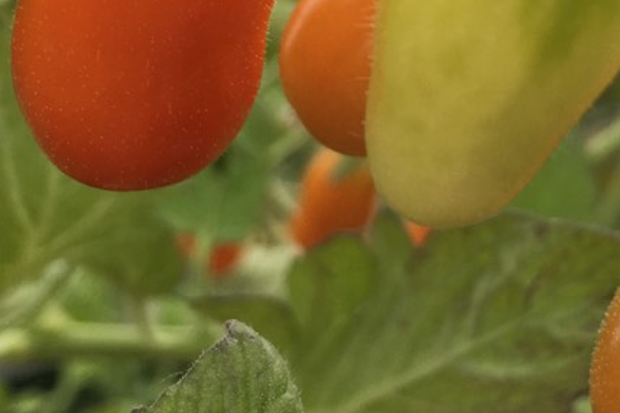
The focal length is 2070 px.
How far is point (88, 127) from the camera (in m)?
0.255
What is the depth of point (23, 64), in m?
0.258
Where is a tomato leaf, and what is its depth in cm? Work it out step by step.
Position in the image: (444, 329)
Endpoints: (201, 308), (609, 299)
Size in the image = √((609 - 201)² + (308 - 299)²) = 408 px
Actual size ≈ 7.0 cm
Distance from the camera = focal length · actual size / size in the image = 2070 · 7.0 / 408 = 35.5 cm
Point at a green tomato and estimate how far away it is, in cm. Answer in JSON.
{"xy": [496, 42], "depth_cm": 23.1}
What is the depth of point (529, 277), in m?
0.340
